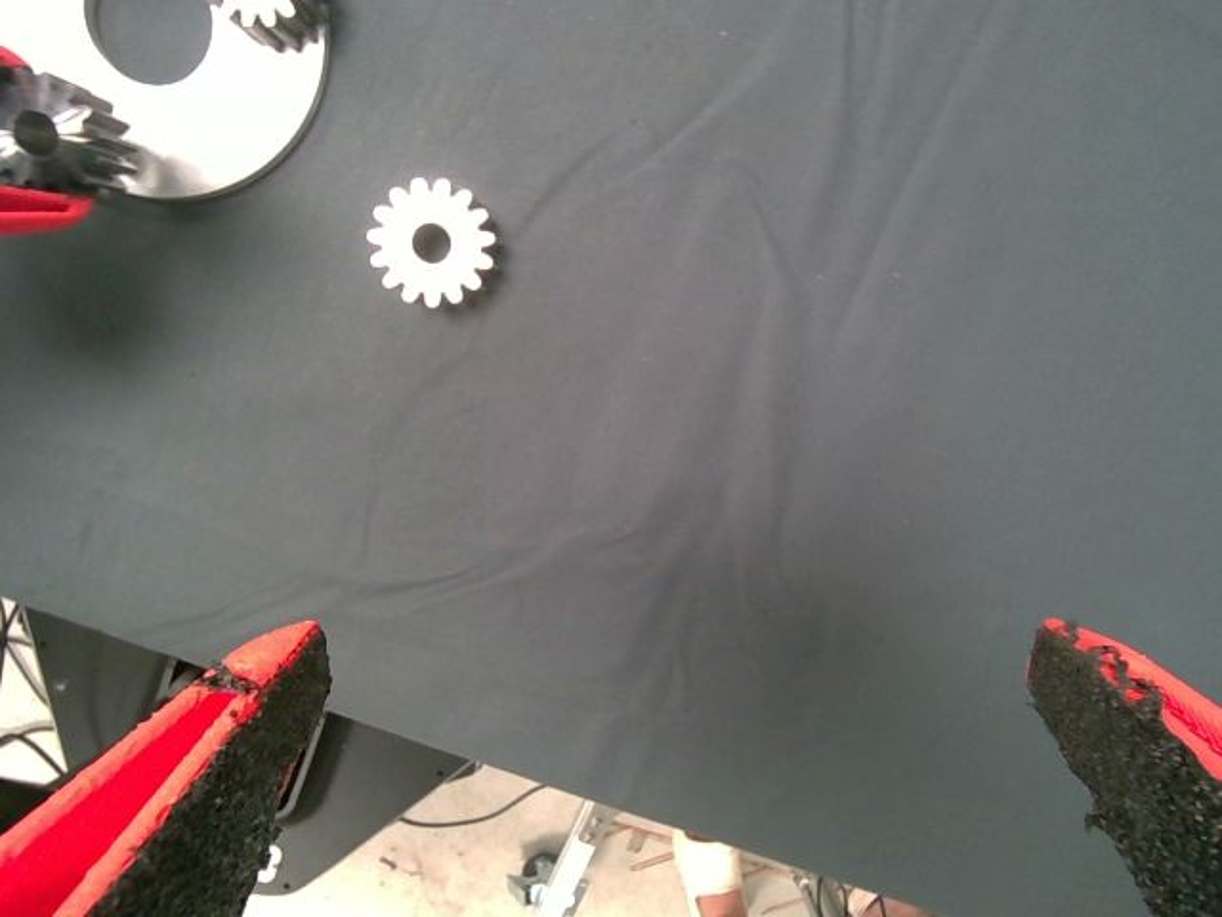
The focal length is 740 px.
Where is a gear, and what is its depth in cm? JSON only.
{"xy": [430, 239], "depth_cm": 31.8}
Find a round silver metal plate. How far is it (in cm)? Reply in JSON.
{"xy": [214, 128], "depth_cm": 30.6}
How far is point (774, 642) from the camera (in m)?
0.380
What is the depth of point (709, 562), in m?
0.369
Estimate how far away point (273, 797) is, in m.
0.085
